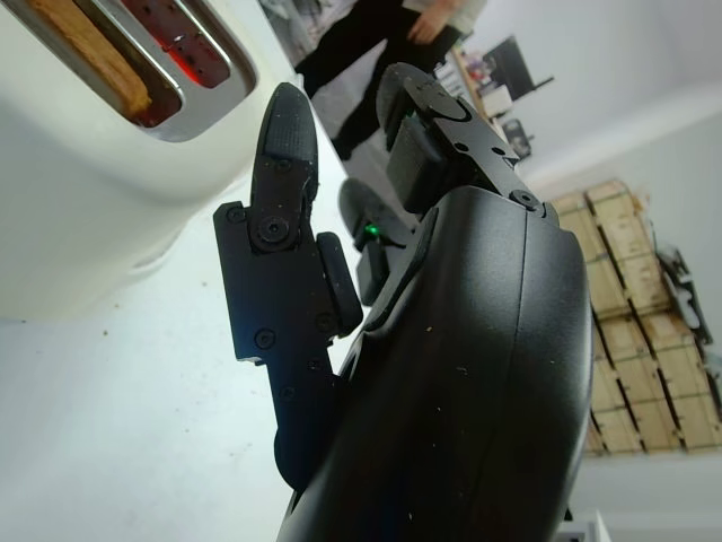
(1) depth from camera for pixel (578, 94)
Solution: 352.0 cm
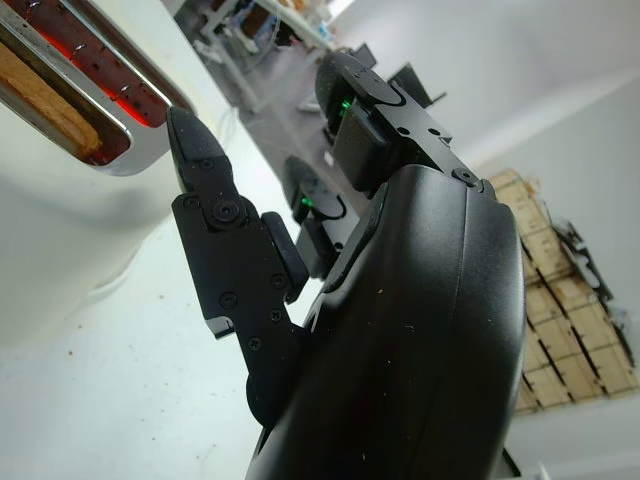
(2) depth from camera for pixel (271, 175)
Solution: 56.4 cm
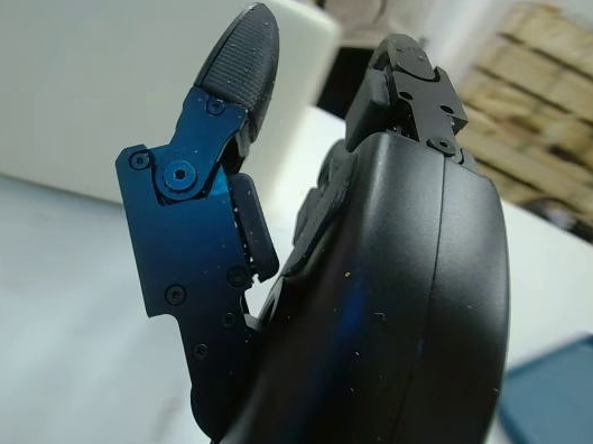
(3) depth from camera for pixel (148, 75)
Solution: 18.2 cm
